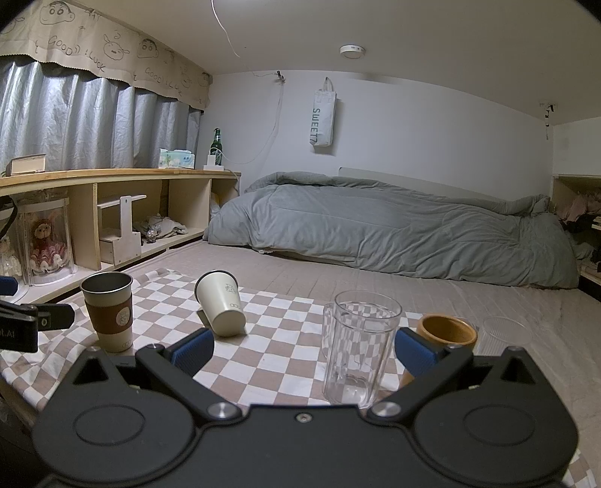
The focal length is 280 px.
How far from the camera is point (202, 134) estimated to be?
1527mm

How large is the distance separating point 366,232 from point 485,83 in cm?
108.1

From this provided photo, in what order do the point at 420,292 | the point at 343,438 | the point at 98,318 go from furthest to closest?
the point at 420,292 → the point at 98,318 → the point at 343,438

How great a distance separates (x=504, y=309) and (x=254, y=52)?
160.7 centimetres

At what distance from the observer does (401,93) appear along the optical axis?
1.288 meters

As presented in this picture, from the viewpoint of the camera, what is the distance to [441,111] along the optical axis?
4.184ft

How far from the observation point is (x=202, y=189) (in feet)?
4.089

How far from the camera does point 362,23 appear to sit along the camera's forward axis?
802mm

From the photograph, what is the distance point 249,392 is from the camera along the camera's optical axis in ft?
1.025

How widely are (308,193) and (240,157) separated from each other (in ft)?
1.810

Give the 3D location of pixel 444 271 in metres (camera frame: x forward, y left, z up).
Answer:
(1.075, -0.575, -0.047)

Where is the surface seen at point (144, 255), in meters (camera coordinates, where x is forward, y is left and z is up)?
(0.843, 0.560, 0.017)

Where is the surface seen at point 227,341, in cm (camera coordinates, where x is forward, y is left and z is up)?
(41.4, 12.7, -12.8)

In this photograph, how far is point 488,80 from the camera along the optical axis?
986 mm

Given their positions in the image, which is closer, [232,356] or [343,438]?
[343,438]

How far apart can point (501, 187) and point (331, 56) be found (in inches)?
47.24

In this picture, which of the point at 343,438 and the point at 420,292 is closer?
the point at 343,438

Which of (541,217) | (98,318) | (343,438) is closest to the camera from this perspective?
(343,438)

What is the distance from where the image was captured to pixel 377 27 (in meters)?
0.821

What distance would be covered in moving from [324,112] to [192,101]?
774 mm

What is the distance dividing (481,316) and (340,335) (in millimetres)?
682

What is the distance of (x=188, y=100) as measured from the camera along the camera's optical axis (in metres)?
1.287

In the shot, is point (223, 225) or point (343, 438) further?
point (223, 225)
